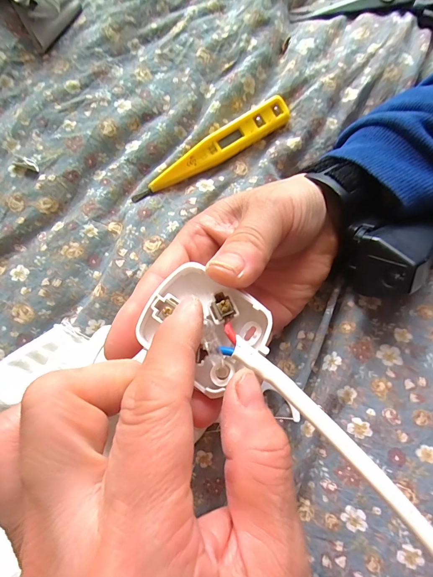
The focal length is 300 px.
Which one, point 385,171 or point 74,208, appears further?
point 74,208

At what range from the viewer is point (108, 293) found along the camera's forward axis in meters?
0.19

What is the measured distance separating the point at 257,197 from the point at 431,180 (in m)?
0.10

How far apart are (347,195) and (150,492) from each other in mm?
169

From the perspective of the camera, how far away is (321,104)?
0.22m

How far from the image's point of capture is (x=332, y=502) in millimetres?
168

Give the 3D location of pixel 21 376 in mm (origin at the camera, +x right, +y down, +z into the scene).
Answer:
(-112, 51, 175)

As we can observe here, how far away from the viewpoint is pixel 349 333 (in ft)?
0.61

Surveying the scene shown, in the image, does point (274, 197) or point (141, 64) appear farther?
point (141, 64)

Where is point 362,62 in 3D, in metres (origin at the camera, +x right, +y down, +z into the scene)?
(0.107, -0.167, 0.224)

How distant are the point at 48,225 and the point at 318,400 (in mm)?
209

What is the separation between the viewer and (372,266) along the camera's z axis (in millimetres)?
161

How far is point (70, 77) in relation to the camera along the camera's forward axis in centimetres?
22.1

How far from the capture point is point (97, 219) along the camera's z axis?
20.7cm

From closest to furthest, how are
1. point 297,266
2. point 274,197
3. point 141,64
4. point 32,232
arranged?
1. point 274,197
2. point 297,266
3. point 32,232
4. point 141,64

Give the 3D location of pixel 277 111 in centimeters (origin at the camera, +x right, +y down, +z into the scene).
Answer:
(4.4, -12.6, 21.6)

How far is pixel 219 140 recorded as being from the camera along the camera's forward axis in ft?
0.70

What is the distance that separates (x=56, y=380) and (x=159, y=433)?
0.04 metres

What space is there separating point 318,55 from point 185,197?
0.15 meters

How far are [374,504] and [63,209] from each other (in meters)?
0.26

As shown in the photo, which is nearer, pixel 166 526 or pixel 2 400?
pixel 166 526

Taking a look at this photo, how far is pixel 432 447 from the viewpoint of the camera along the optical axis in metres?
0.16

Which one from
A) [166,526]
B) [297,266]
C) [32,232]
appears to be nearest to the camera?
[166,526]
